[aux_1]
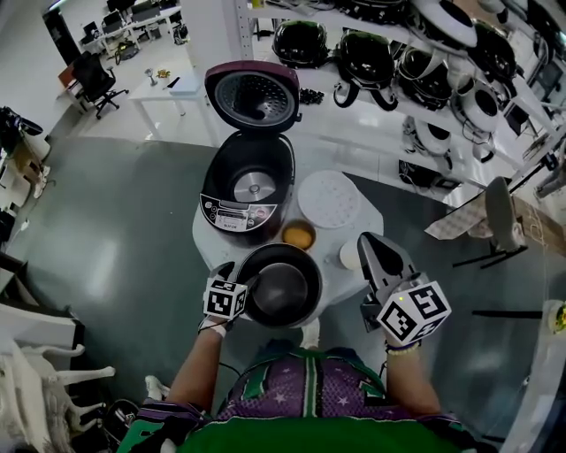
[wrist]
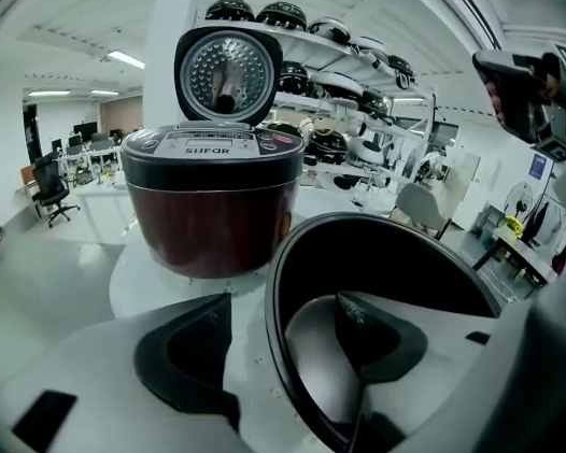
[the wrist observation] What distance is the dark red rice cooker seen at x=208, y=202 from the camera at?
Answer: Approximately 0.125 m
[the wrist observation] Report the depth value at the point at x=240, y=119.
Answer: Approximately 0.377 m
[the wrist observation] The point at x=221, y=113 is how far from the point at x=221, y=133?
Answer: Approximately 0.317 m
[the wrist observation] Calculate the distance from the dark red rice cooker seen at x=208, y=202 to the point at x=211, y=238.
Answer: Approximately 0.039 m
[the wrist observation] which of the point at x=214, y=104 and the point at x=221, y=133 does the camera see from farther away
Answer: The point at x=214, y=104
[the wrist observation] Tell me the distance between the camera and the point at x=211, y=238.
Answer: Approximately 0.146 m
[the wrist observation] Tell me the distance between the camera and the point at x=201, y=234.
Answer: Approximately 0.141 m
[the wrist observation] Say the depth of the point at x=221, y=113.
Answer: Approximately 0.356 m
